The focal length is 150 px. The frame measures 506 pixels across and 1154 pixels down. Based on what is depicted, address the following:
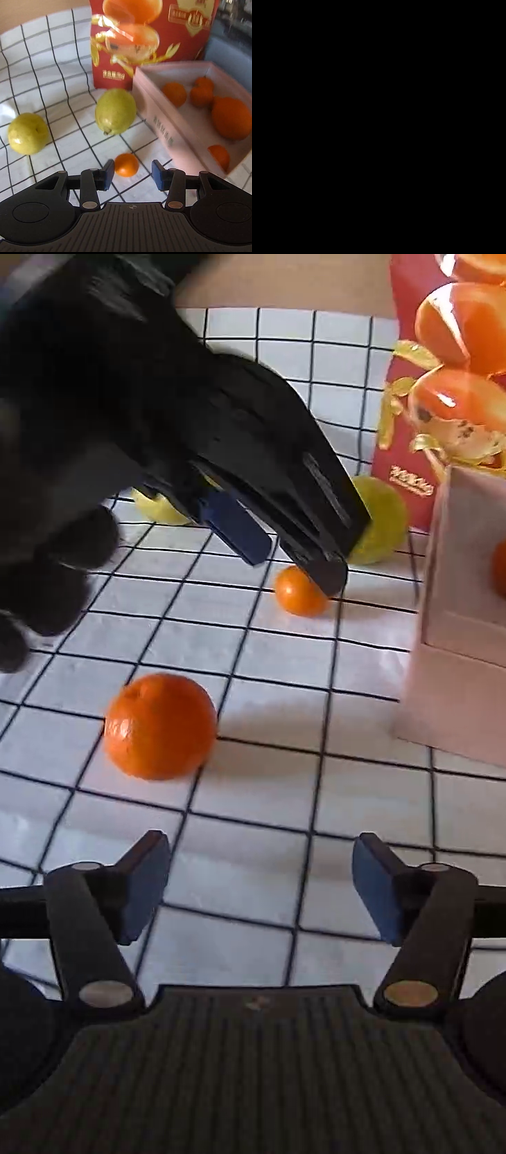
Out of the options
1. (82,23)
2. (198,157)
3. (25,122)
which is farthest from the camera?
(82,23)

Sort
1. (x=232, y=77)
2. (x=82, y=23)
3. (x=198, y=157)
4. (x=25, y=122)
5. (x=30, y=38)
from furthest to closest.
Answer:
1. (x=232, y=77)
2. (x=82, y=23)
3. (x=30, y=38)
4. (x=25, y=122)
5. (x=198, y=157)

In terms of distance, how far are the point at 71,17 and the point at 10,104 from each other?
18.0 centimetres

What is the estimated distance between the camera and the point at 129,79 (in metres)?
0.251

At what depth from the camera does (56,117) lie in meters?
0.230

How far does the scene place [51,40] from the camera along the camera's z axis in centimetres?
20.4

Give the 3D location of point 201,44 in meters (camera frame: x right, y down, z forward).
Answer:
(0.148, -0.164, 0.227)

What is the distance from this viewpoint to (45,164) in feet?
0.582

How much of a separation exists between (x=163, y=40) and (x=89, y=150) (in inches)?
8.16

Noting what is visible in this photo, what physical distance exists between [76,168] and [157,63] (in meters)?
0.207

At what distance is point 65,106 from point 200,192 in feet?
0.794

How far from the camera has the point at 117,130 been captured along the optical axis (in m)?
0.191

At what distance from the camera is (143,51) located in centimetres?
21.2

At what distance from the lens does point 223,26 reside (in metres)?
0.255

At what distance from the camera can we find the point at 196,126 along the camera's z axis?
8.94 inches

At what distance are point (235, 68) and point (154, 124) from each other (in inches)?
9.73

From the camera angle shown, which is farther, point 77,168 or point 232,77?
point 232,77

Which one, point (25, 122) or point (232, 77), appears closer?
point (25, 122)

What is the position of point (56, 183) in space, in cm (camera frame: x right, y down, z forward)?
(-4.1, 3.4, 7.4)

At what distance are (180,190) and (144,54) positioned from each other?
8.25 inches

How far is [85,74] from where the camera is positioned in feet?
0.845

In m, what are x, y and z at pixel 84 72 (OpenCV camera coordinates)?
(-0.079, -0.102, 0.258)

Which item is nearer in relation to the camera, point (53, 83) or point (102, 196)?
point (102, 196)
